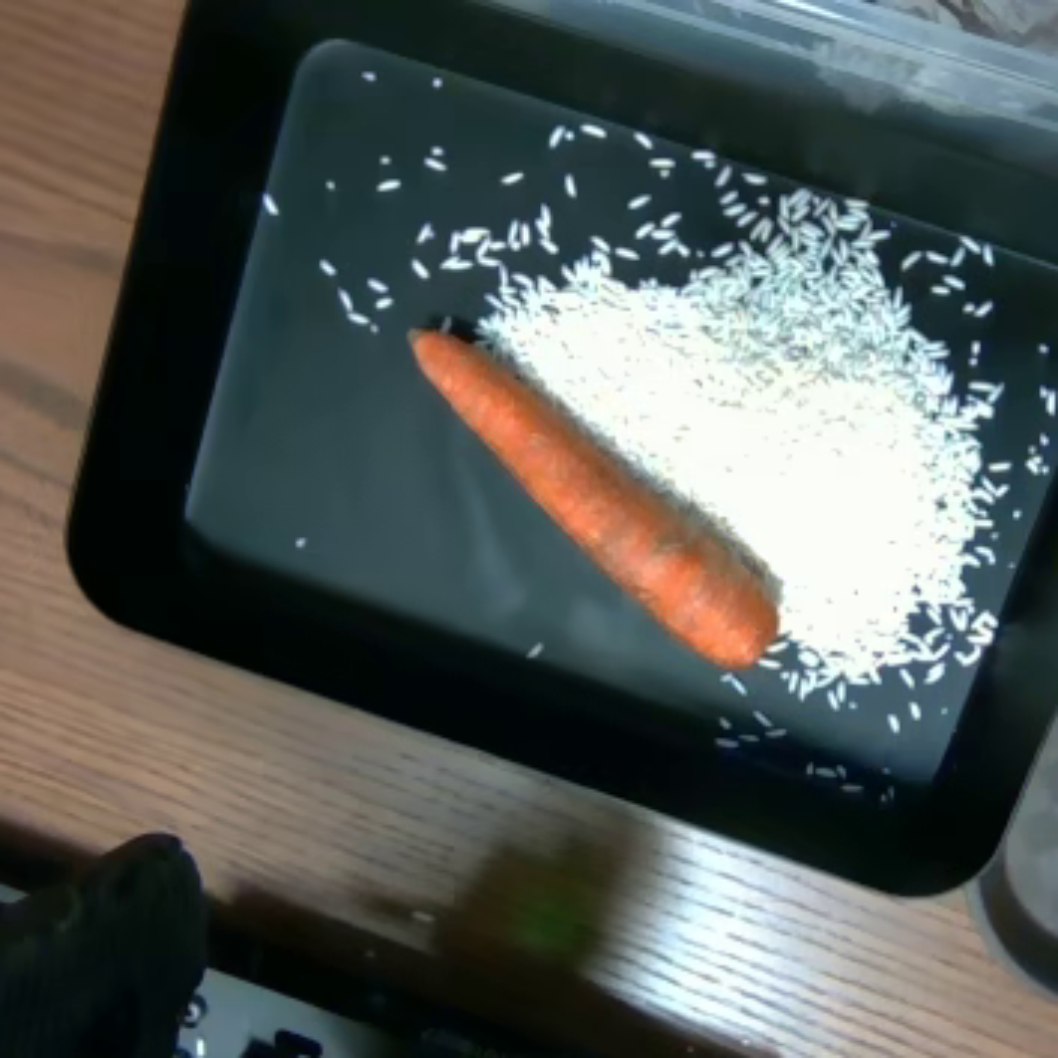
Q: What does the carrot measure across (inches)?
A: 0.9
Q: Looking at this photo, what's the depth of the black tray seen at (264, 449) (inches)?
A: 11.8
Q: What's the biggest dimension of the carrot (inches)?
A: 5.2
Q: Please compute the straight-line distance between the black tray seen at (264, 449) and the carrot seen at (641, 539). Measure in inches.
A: 4.9
